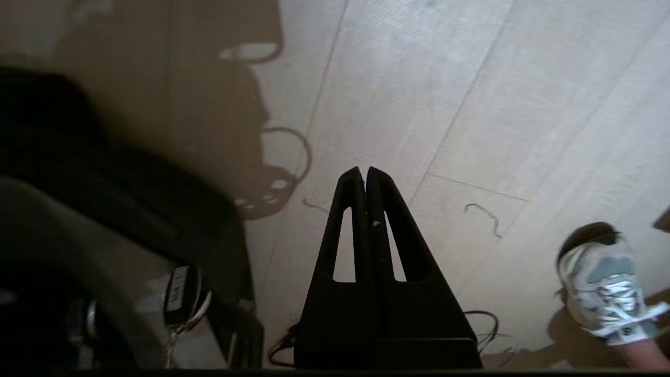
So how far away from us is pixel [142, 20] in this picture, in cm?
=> 40.6
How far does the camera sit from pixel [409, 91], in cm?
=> 46.4
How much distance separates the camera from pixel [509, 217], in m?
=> 0.592
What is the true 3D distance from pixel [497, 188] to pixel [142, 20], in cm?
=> 56.1
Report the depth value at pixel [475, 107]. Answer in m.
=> 0.480
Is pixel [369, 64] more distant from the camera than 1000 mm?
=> no
